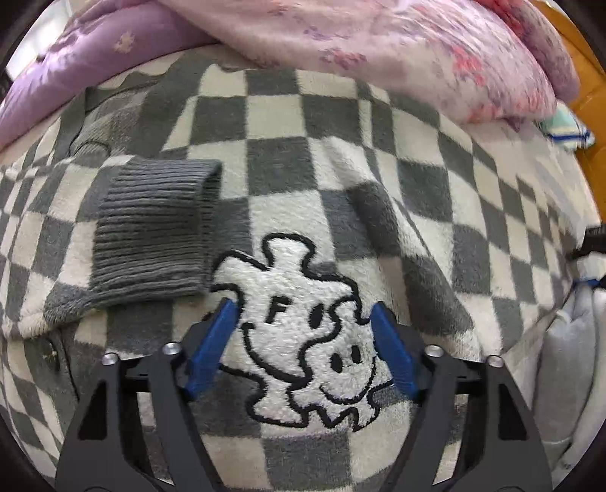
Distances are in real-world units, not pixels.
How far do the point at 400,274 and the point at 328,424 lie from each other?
8.8 cm

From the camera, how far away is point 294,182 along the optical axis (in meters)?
0.130

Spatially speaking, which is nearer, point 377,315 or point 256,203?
point 377,315

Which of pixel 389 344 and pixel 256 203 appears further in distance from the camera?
pixel 256 203

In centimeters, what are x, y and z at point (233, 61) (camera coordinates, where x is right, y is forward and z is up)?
(-7.5, 18.1, 19.2)

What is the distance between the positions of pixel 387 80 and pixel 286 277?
0.191 metres

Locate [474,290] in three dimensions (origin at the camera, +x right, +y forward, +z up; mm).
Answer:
(109, 118, -30)

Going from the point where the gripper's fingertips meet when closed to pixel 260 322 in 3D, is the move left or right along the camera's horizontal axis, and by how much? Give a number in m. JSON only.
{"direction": "left", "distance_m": 0.021}

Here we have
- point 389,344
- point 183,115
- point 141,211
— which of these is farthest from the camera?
point 183,115

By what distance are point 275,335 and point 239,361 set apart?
0.073 feet

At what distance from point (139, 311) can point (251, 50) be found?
0.779 ft

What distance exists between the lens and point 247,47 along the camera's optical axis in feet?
0.534

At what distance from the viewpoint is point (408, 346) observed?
7.5 cm

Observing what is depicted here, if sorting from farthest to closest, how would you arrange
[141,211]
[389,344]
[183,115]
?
[183,115] > [141,211] > [389,344]

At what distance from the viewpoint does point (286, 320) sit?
0.106m

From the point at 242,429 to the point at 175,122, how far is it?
20.4 cm

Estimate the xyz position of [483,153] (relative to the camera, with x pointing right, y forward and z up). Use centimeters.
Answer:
(18.0, 16.7, 9.0)

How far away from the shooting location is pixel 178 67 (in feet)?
0.536

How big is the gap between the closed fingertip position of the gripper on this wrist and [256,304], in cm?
3.2

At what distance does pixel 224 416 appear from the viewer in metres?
0.087

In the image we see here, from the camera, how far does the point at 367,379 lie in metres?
0.101

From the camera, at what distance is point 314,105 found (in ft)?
0.492

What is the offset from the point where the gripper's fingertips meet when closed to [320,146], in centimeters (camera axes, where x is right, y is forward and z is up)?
(1.1, 0.8, 9.7)

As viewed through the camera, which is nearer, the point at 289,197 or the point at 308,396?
the point at 308,396

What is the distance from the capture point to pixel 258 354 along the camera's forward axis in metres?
0.100

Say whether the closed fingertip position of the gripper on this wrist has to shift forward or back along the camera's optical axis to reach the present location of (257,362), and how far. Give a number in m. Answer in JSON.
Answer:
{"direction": "back", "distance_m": 0.032}
